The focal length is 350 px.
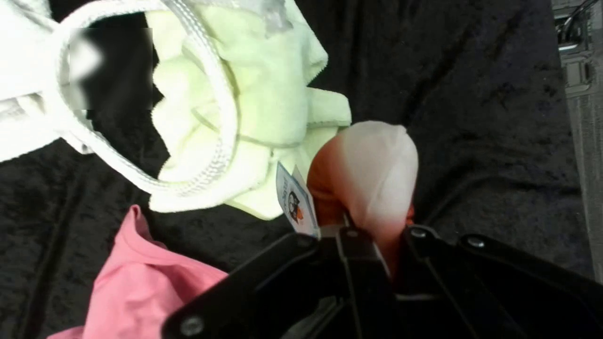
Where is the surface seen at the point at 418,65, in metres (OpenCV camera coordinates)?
(0.109, -0.100, 0.325)

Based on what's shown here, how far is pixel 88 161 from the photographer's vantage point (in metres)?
0.324

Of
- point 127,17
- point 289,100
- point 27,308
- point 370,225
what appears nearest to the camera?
point 370,225

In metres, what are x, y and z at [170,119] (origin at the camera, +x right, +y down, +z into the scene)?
(-0.106, -0.042, 0.278)

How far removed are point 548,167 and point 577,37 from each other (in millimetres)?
1270

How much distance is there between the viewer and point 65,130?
30.5cm

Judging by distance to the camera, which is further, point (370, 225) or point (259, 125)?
point (259, 125)

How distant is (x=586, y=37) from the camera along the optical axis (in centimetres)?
125.4

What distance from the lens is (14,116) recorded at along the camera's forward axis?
303 mm

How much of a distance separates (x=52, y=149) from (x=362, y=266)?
0.335 m

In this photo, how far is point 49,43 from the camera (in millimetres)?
287

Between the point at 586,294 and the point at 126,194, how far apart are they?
341mm

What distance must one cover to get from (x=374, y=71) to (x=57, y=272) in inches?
14.31

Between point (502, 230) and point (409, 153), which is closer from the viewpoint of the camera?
point (409, 153)

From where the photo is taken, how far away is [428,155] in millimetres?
338

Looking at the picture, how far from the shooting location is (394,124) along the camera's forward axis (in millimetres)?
332

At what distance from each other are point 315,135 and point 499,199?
0.664 feet

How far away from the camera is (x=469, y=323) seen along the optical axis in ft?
0.251

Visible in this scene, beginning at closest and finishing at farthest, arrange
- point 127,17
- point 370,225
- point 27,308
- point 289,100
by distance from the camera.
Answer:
point 370,225 < point 289,100 < point 127,17 < point 27,308

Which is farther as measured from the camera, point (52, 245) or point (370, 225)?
point (52, 245)

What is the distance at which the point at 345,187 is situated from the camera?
144 millimetres

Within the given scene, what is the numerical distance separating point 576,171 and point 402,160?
0.315 m

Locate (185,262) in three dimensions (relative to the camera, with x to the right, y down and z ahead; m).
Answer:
(-0.108, 0.084, 0.319)
